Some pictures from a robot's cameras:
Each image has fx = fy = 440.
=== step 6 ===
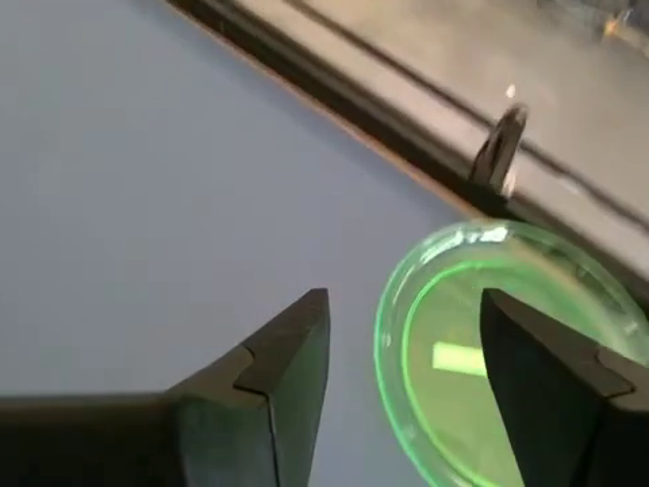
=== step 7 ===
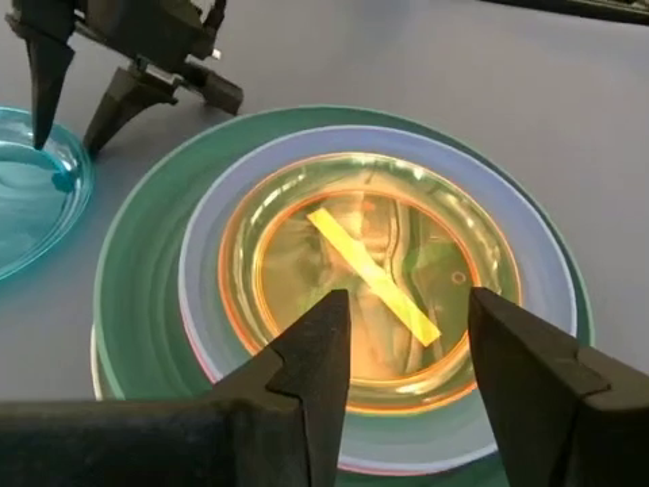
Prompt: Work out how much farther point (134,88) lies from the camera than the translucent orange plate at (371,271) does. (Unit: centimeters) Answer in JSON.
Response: {"estimate_cm": 6.1}

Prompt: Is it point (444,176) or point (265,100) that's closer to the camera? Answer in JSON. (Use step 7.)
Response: {"estimate": "point (444,176)"}

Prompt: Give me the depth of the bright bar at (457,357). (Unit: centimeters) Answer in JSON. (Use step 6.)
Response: {"estimate_cm": 21.6}

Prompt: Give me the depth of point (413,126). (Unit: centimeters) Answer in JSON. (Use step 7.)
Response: {"estimate_cm": 29.8}

